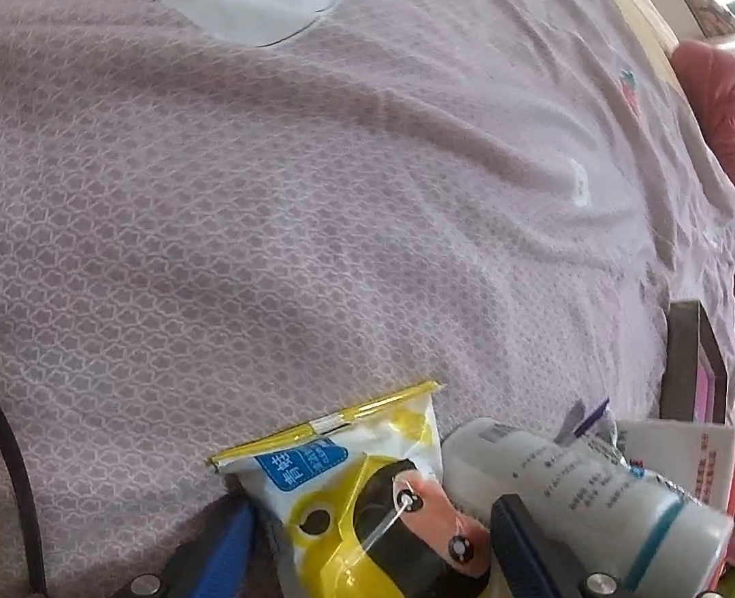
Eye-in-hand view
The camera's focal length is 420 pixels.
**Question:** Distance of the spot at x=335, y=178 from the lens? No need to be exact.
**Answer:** approx. 119 mm

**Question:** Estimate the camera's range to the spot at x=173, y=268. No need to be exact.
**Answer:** approx. 91 mm

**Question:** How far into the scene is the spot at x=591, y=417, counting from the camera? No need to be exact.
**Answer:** approx. 180 mm

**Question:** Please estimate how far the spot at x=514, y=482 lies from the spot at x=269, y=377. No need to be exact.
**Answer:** approx. 82 mm

